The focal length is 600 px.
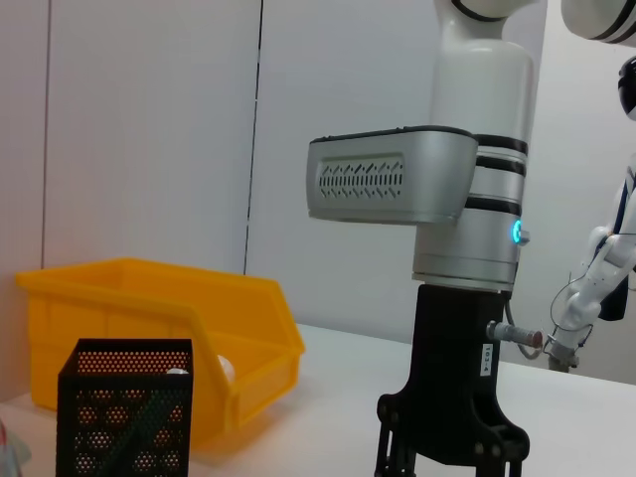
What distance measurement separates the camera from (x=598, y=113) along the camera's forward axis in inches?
93.46

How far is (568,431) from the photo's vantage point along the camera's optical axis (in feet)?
1.945

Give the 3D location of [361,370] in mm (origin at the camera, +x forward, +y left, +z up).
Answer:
(726, -60, -155)

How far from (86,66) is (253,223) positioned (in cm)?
40.4

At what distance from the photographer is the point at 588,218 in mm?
2413

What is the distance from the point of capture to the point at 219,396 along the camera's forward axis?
0.452 metres

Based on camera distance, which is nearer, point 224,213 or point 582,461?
point 582,461

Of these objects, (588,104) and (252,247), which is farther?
(588,104)

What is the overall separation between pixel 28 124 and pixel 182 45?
283 millimetres

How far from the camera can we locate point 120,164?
683 millimetres

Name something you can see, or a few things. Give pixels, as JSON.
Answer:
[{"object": "paper ball", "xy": [229, 370]}]

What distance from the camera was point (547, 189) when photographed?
2.451 m

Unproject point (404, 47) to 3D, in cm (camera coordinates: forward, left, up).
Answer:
(87.7, -13.5, 28.0)

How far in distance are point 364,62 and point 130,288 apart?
0.485m

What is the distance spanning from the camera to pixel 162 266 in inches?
25.11

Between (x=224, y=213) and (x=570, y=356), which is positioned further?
(x=570, y=356)

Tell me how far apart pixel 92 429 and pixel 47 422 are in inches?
8.71

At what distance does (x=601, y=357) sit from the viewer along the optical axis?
2482 mm
